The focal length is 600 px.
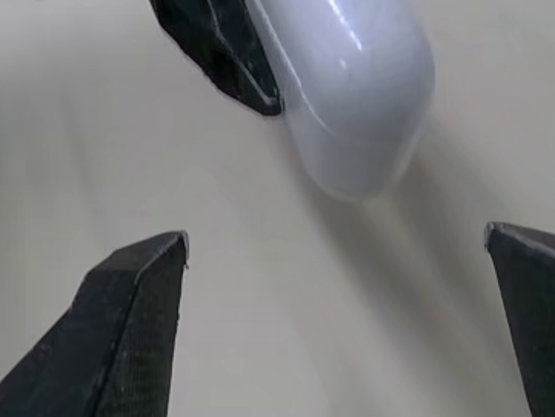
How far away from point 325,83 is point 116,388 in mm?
54

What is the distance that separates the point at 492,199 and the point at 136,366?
0.21 meters

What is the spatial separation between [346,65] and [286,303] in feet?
0.54

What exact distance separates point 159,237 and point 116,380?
0.03 meters

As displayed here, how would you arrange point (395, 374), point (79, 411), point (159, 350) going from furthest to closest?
point (395, 374), point (159, 350), point (79, 411)

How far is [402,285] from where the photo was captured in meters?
0.24

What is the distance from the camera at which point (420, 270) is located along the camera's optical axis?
24.4cm

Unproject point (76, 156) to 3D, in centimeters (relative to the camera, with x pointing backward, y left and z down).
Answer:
(-31.7, 10.6, -2.8)

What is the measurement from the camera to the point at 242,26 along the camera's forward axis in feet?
0.37

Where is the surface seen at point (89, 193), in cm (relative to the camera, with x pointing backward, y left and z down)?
(-30.1, 9.3, -0.8)

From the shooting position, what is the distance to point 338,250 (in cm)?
25.7

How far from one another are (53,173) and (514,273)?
27.0 cm

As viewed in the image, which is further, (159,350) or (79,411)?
(159,350)

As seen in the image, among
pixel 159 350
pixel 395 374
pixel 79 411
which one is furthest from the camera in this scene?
pixel 395 374

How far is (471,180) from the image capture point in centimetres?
26.2

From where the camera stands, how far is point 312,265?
254 mm

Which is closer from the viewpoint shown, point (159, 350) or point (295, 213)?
point (159, 350)

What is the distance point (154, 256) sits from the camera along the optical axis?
8.4 centimetres

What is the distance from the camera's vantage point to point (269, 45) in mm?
112

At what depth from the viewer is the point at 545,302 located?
8.2 cm

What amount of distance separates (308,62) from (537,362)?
0.186 ft

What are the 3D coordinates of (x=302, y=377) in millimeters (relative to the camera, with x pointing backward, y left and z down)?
(-225, -9, 62)
